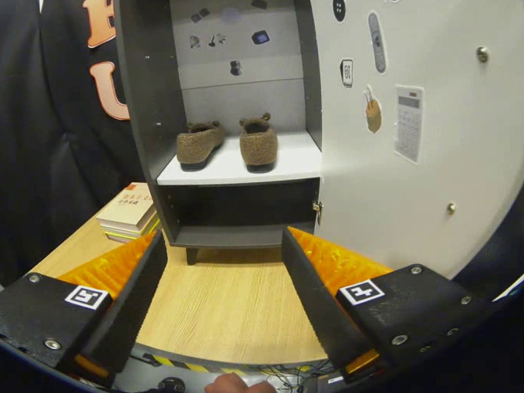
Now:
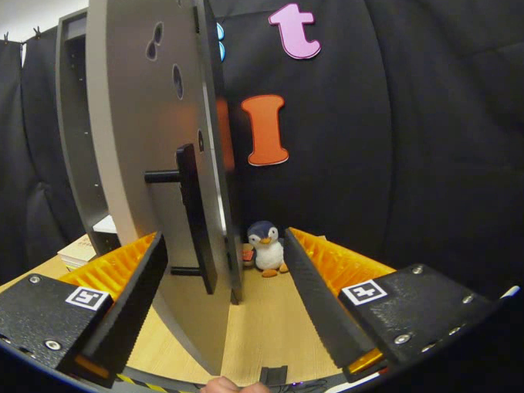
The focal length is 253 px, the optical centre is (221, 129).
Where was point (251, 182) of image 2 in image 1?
hidden
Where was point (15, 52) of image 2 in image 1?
out of view
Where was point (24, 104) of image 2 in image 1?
[43, 50]
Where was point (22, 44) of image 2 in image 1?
out of view
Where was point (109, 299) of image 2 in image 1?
on the gripper
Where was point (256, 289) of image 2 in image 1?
hidden
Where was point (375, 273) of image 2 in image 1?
on the gripper
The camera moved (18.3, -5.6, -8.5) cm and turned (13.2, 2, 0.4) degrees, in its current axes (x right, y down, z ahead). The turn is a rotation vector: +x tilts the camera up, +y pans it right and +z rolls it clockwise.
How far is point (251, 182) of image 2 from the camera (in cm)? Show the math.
In image 1: hidden, so can't triangulate
Depth by eye ≈ 92.8 cm
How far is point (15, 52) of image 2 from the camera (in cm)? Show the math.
In image 1: out of view, so can't triangulate
Depth by eye ≈ 106.6 cm
